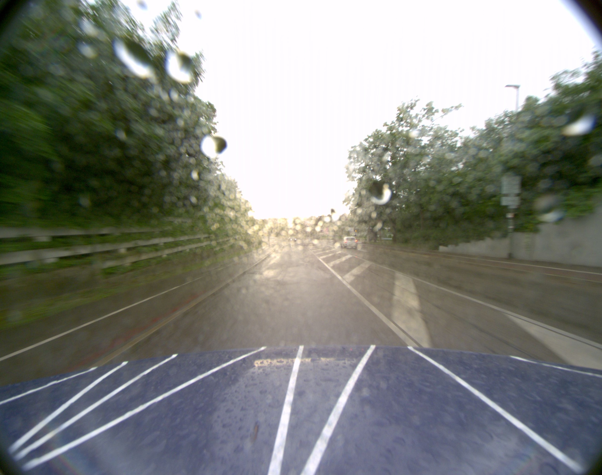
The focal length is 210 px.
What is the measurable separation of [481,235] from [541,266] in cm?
353

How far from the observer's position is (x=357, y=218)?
3821 cm

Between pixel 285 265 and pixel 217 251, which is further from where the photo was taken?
pixel 217 251

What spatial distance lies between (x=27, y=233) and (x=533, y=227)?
58.3 ft

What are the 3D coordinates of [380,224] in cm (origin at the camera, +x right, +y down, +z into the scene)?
(1523, -303, 4135)

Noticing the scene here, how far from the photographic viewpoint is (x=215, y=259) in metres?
16.2

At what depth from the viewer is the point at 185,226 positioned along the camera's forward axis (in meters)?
13.6

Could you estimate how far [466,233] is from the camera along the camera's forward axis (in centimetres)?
1356

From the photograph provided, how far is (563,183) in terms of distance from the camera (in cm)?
1045

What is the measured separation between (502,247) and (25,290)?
18150mm

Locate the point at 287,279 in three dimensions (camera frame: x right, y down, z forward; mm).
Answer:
(-590, 1590, 8540)

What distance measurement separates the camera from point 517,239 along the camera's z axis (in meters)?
10.3

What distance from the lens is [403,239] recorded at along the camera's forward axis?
1088 inches

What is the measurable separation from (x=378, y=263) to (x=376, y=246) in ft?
52.0

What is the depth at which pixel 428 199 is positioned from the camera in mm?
16496

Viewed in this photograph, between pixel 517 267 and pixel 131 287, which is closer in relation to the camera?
pixel 131 287

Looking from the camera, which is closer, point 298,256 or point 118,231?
point 118,231

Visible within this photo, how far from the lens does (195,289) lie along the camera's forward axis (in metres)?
6.80

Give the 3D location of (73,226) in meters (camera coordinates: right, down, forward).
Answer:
(-6.99, -0.41, 6.46)

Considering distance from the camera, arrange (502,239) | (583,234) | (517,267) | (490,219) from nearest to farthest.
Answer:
(583,234) → (517,267) → (502,239) → (490,219)

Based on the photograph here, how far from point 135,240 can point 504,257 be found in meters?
17.6

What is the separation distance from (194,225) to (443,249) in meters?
18.0

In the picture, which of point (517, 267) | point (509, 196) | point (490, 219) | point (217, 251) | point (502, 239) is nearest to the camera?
point (517, 267)
